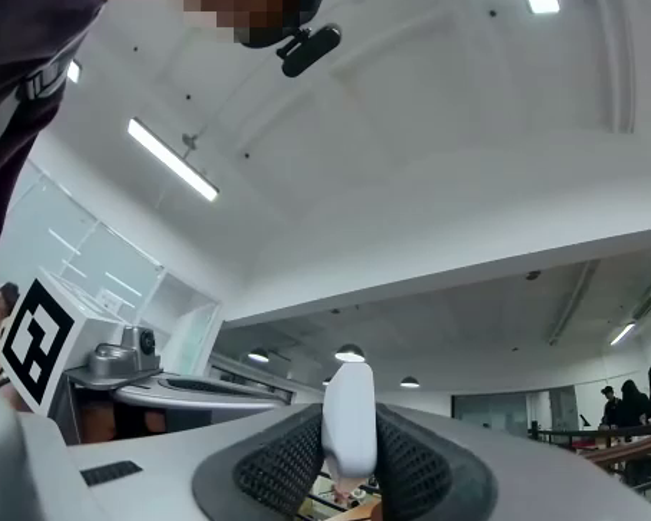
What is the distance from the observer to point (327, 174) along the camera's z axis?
3.137 m

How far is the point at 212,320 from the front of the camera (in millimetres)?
3343

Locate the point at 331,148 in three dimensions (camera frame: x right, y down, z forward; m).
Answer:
(0.070, -1.519, 2.836)

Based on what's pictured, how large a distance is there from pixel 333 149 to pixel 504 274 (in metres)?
2.514

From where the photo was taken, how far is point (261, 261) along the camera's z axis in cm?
396.8

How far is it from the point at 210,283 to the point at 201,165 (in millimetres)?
1964

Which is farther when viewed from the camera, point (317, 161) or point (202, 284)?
point (202, 284)

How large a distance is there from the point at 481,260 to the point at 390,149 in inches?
75.89

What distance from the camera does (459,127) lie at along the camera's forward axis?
2150 millimetres

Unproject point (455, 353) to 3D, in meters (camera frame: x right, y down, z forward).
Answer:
(4.242, 2.971, 5.920)

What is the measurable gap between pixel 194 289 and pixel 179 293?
334 millimetres

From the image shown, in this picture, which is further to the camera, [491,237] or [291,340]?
[291,340]

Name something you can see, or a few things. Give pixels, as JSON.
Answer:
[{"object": "remote", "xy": [350, 421]}]

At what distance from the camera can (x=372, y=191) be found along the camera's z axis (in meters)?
2.988

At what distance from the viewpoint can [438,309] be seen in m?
4.537

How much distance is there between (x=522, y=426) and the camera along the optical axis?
3.781 meters

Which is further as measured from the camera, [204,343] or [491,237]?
[204,343]

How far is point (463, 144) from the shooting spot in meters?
2.269
